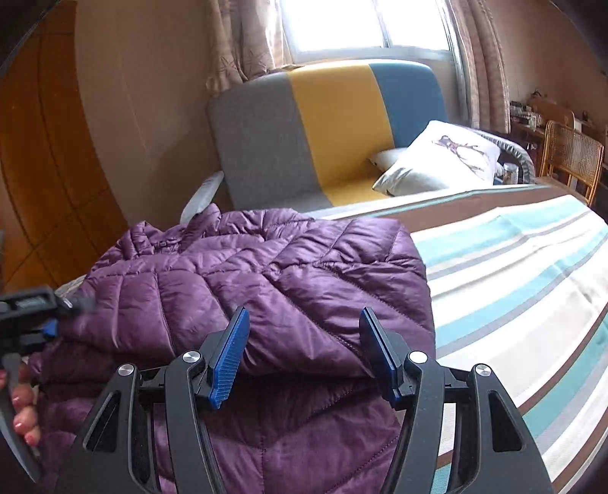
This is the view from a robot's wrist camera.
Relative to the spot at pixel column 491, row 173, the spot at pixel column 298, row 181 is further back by 359mm.
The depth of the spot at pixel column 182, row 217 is 556mm.
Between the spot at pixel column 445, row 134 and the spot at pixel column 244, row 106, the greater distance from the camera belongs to the spot at pixel column 244, row 106.
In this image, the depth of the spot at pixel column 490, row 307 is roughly 155mm.
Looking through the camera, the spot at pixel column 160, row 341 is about 121mm away.
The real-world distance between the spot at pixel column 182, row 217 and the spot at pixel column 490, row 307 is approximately 649mm.
